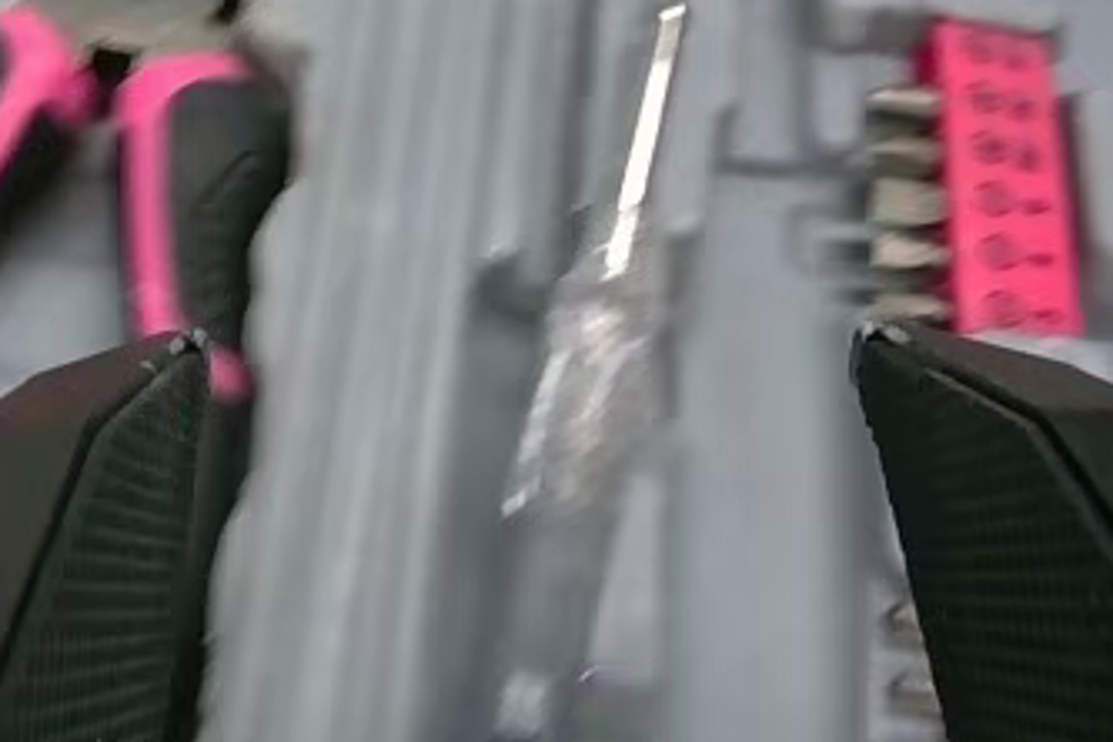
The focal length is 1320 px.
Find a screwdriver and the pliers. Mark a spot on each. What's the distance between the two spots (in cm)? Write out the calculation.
Screwdriver: pixel (596, 399), depth ≈ 15.4 cm
Pliers: pixel (128, 21), depth ≈ 16.9 cm
Offset across the image ≈ 7.5 cm
Depth offset = 16.9 - 15.4 = 1.5 cm
Distance = √(offset across the image² + depth offset²) = √(7.5² + 1.5²) = 7.6 cm
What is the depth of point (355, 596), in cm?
13.8
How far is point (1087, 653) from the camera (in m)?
0.07
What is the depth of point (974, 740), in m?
0.08
